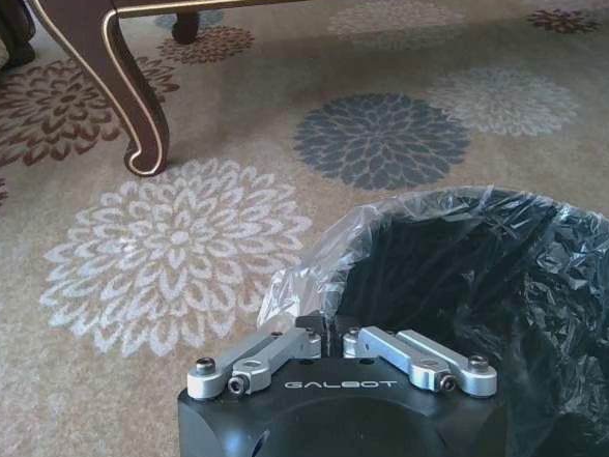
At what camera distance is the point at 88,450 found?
0.480 m

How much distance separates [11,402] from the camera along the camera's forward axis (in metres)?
0.525

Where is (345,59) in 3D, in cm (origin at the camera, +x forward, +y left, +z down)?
(117.6, -11.8, -48.7)

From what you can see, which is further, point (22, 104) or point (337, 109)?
point (22, 104)

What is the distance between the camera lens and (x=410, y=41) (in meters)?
1.237

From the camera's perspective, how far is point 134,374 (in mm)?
543

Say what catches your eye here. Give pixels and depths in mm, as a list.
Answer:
- curved table leg (129, 90): 715 mm

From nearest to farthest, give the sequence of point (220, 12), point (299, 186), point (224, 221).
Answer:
1. point (224, 221)
2. point (299, 186)
3. point (220, 12)

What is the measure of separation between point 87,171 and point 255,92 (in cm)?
45.5

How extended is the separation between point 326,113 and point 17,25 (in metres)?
0.995

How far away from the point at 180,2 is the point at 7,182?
0.553m

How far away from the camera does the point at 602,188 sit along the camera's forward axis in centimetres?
74.2

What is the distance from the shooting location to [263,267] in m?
0.659

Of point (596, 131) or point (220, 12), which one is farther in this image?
point (220, 12)

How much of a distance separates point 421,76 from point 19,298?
1020 mm

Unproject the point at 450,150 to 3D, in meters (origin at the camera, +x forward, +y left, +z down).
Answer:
(0.846, -0.303, -0.161)

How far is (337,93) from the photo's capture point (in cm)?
104.2

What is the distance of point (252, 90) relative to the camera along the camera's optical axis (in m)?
1.076
